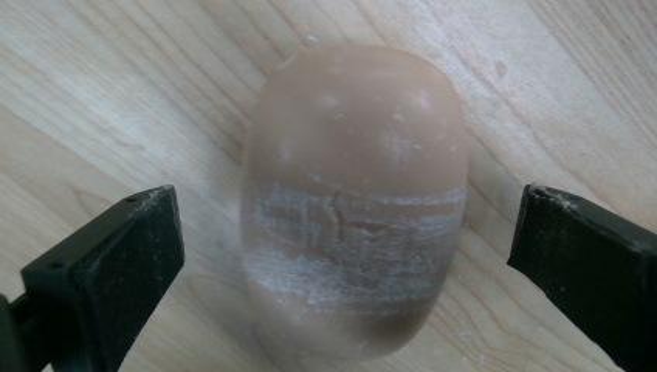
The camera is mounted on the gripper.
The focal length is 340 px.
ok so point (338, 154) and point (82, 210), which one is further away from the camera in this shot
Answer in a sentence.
Ranking point (338, 154) and point (82, 210) by depth, the farther comes out as point (82, 210).
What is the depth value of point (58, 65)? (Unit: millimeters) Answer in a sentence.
Point (58, 65) appears at a camera distance of 96 mm.
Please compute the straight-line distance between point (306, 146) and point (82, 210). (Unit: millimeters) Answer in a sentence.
Point (306, 146) and point (82, 210) sit about 90 mm from each other.
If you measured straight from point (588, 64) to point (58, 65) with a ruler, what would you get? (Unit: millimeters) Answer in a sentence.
The segment joining point (588, 64) and point (58, 65) has a length of 146 mm.
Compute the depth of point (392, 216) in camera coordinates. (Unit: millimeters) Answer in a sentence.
The z-distance from the camera to point (392, 216) is 71 mm.
